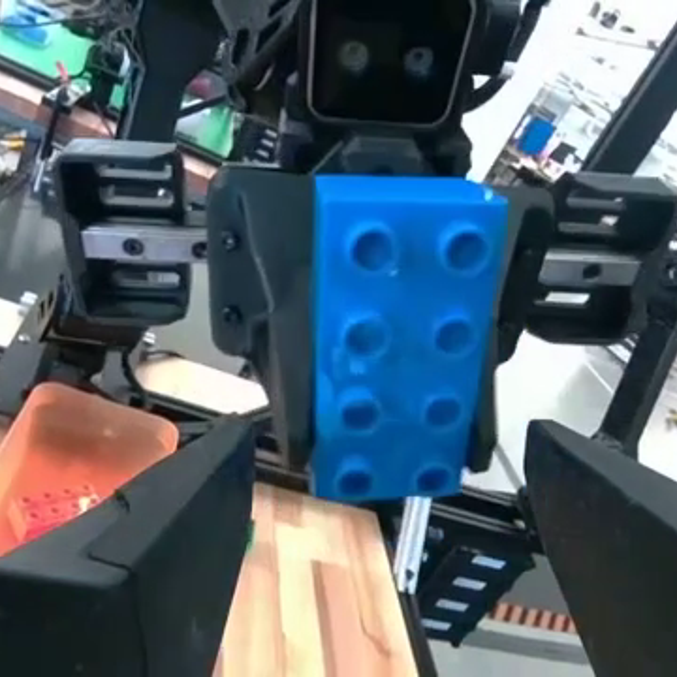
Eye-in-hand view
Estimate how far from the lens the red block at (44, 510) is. 0.469 m, roughly.
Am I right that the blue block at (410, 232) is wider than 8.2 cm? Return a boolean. False
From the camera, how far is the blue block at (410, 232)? Maybe 0.111 m.
